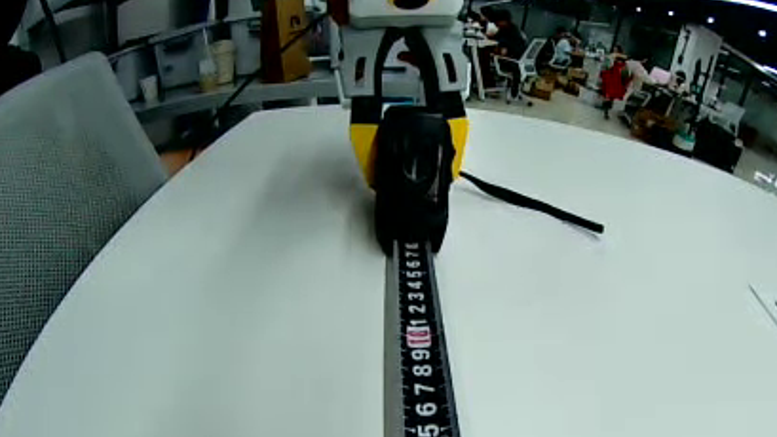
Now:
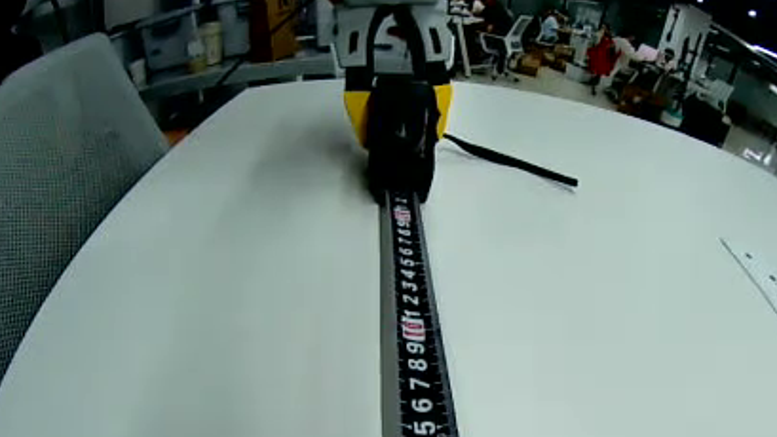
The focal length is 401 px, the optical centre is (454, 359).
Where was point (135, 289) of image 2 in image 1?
[126, 339]
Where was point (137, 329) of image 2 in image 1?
[127, 387]
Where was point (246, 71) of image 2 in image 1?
[256, 91]
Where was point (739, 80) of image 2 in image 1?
[750, 102]
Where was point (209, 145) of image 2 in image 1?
[213, 173]
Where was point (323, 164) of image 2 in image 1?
[329, 201]
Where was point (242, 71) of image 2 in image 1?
[251, 91]
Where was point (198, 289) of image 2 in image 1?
[191, 346]
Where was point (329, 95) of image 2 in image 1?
[336, 126]
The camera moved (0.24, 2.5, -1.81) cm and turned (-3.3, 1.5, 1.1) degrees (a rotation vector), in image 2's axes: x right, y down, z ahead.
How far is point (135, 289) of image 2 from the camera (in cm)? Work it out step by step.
Same point in image 1: (126, 339)
Lens distortion: too large to triangulate
Depth ~ 18.6 cm
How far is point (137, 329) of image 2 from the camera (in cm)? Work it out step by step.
Same point in image 1: (127, 387)
Lens distortion: too large to triangulate
Depth ~ 16.8 cm
